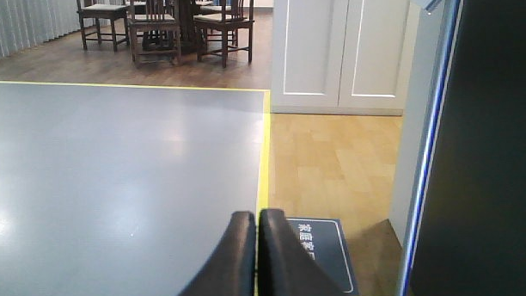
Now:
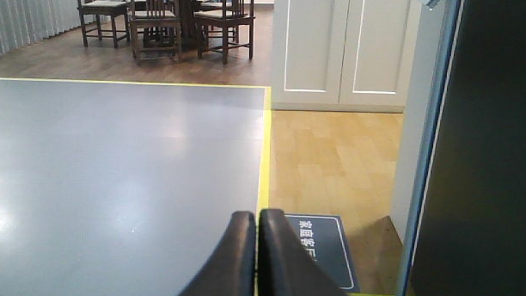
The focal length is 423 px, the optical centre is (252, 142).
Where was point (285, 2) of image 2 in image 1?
[284, 5]
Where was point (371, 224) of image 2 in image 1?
[371, 227]
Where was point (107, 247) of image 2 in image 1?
[106, 250]
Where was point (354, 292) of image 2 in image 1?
[354, 295]
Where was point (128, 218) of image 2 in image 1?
[127, 222]
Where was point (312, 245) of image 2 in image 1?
[311, 249]
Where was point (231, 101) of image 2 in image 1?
[231, 104]
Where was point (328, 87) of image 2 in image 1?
[327, 90]
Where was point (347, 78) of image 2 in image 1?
[346, 82]
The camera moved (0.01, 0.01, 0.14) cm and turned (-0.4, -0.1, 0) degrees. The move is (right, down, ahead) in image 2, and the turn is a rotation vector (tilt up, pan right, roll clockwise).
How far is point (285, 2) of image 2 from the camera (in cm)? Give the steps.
Match in image 1: (284, 5)
Lens distortion: small
Corrected for the turn = (284, 5) rotated by (0.4, 0.1, 0) degrees = (285, 2)
Parallax in x = 285 − 285 = 0 px, too small to triangulate
Estimated depth ≈ 275.4 cm
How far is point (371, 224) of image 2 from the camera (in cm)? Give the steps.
Match in image 1: (371, 227)
Lens distortion: small
Corrected for the turn = (371, 227) rotated by (0.4, 0.1, 0) degrees = (372, 224)
Parallax in x = 372 − 371 = 1 px, too small to triangulate
Estimated depth ≈ 173.1 cm
